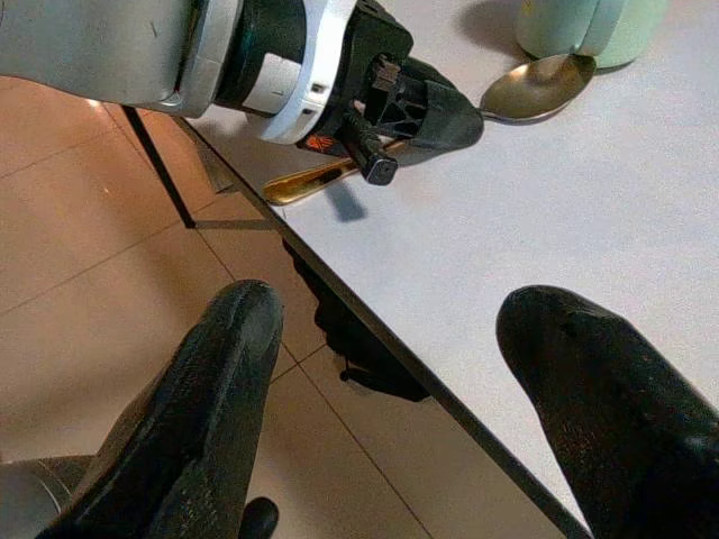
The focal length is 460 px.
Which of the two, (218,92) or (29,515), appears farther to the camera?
(29,515)

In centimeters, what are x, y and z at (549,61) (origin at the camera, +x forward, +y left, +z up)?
(25.7, -10.9, 11.6)

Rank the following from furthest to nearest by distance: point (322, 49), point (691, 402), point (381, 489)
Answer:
point (381, 489) → point (322, 49) → point (691, 402)

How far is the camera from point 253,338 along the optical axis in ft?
0.269

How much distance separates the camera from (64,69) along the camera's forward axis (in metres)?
0.127

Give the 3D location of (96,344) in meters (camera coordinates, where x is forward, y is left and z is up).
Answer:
(0.960, 0.548, -0.162)

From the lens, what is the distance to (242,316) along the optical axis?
0.083 m

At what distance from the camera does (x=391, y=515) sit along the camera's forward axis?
78.0 cm

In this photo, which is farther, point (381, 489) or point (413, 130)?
point (381, 489)

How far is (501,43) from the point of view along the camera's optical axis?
287 millimetres

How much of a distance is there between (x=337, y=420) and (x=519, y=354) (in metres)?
0.807

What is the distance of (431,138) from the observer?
0.226 meters

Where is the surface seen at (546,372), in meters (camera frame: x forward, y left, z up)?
(0.085, -0.035, -0.020)

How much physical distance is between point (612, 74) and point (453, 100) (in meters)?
0.113

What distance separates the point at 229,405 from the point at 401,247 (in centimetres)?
15.9

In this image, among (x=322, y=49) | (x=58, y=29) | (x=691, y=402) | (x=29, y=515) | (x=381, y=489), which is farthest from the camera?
(x=381, y=489)

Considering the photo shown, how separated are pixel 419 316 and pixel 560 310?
4.69 inches

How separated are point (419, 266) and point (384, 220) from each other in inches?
1.21

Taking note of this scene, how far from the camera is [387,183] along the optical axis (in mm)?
191

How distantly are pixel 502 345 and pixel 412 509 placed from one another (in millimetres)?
786

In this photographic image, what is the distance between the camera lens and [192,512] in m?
0.057

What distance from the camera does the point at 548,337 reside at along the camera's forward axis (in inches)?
3.30
